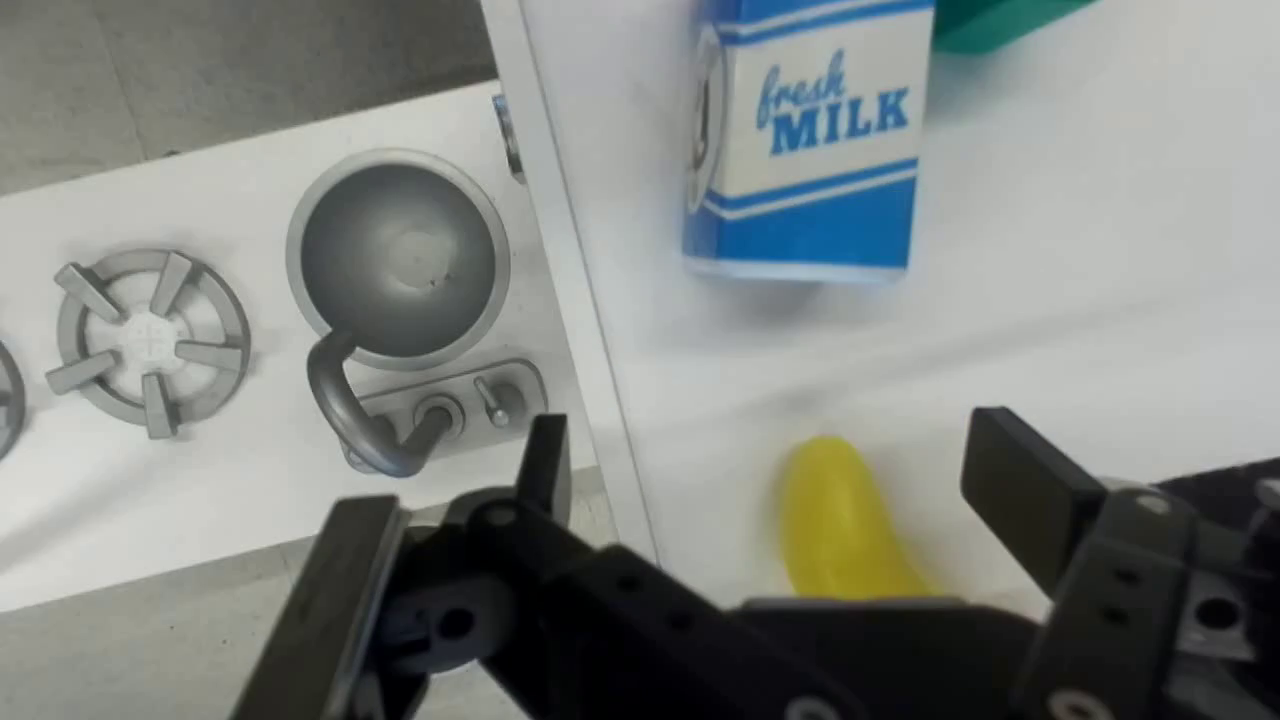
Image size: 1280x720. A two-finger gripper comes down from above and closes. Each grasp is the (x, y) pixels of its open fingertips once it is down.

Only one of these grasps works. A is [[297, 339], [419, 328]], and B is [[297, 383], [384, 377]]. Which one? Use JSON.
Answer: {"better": "B", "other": "misses"}

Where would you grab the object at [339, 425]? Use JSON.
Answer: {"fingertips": [[312, 431], [418, 405]]}

